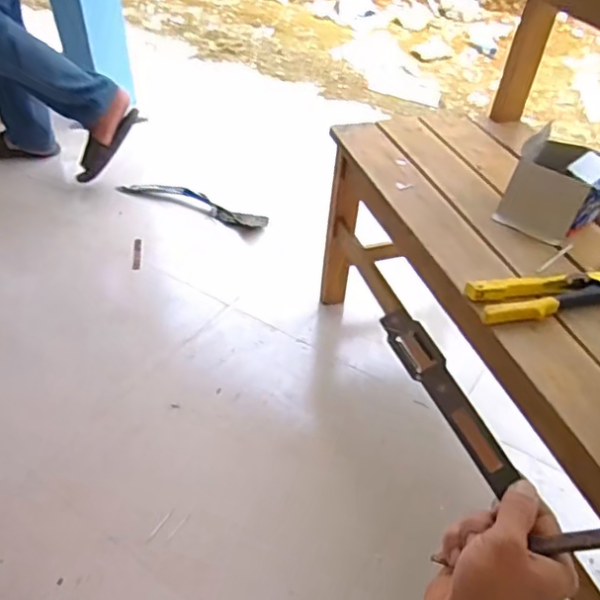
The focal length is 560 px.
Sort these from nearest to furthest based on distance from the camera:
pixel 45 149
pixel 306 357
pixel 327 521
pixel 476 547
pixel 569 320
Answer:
pixel 476 547 → pixel 569 320 → pixel 327 521 → pixel 306 357 → pixel 45 149

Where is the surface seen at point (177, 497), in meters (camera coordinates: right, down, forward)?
(-0.230, 0.371, 1.003)

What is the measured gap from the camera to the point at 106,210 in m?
1.712

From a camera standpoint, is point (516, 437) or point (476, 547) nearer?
point (476, 547)

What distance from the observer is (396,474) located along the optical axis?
1043 mm

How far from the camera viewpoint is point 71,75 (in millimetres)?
1687

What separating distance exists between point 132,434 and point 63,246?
2.347ft

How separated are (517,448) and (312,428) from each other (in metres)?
0.403

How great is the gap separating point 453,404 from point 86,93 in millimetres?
1455

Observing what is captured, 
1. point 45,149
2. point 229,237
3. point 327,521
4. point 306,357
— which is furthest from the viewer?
point 45,149

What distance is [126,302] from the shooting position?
4.604 ft

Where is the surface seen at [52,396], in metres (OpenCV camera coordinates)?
(-0.524, 0.207, 1.146)

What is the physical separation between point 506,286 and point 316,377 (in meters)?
0.711

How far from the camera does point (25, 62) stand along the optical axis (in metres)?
1.568

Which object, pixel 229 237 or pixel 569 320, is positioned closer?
pixel 569 320

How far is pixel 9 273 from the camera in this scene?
4.794ft

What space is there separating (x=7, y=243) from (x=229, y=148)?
93.0cm

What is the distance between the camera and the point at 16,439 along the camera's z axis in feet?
3.488

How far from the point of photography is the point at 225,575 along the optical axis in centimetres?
91.6

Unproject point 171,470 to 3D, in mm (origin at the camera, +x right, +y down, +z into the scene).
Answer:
(-249, 330, 1040)

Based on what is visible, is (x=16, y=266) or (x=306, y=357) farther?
(x=16, y=266)

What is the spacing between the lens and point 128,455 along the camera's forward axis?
1.051 m

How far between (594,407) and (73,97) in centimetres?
163.4
